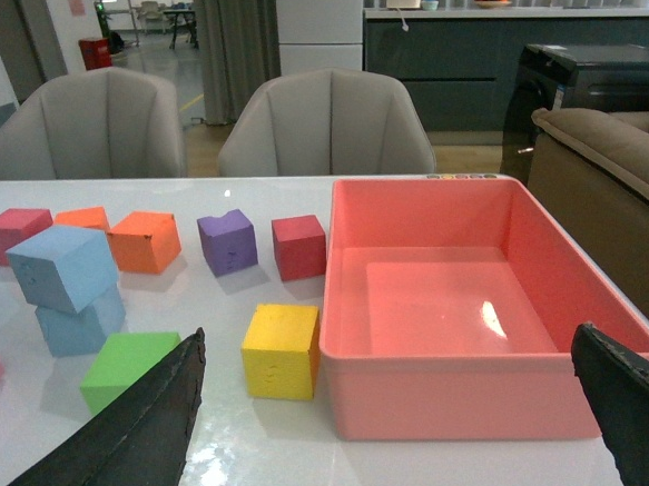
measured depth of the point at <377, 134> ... 103 centimetres
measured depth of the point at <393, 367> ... 31 centimetres
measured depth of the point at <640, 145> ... 117 centimetres
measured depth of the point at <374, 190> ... 59 centimetres
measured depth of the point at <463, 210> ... 60 centimetres
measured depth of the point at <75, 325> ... 45 centimetres
